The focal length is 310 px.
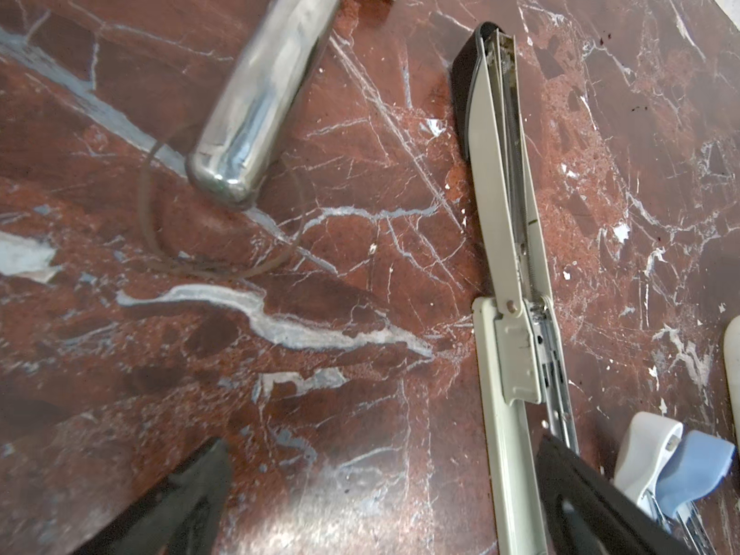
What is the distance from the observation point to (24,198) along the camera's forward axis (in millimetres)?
103

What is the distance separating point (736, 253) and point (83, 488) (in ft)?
1.703

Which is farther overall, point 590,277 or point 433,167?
point 590,277

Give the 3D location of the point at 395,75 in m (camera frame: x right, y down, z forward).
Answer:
(0.014, -0.102, 0.168)

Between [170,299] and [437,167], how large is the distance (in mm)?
138

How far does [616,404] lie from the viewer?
0.660 feet

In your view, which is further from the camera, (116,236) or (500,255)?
(500,255)

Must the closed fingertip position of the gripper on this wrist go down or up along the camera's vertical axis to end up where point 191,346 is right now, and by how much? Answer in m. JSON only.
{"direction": "up", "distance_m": 0.027}

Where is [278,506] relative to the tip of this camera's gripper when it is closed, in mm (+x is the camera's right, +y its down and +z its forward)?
(-37, 29, 24)

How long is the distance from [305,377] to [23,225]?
10.2 cm

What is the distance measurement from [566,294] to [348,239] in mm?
150

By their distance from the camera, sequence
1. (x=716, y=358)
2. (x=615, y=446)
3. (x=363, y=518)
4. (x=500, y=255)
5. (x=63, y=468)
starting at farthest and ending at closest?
(x=716, y=358)
(x=615, y=446)
(x=500, y=255)
(x=363, y=518)
(x=63, y=468)

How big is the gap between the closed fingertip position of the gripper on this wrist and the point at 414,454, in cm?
5.6

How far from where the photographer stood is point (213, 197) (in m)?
0.109

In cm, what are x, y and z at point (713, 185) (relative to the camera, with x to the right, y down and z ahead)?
(35.8, -8.9, 30.8)

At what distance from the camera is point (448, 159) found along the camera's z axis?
0.174 m

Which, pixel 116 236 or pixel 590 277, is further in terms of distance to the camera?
pixel 590 277

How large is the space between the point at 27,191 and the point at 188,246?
4.7 centimetres

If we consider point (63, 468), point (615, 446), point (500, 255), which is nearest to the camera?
point (63, 468)

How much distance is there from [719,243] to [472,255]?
316mm

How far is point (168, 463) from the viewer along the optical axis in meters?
0.108

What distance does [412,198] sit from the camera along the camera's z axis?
0.528 feet

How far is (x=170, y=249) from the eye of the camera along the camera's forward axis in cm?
11.6

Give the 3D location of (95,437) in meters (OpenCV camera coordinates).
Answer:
(-0.086, 0.047, 0.102)

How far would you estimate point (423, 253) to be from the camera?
0.159 m

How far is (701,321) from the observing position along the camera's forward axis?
0.260 meters

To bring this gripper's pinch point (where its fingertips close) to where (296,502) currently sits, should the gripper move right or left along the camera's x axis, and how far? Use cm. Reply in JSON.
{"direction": "left", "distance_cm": 3.1}
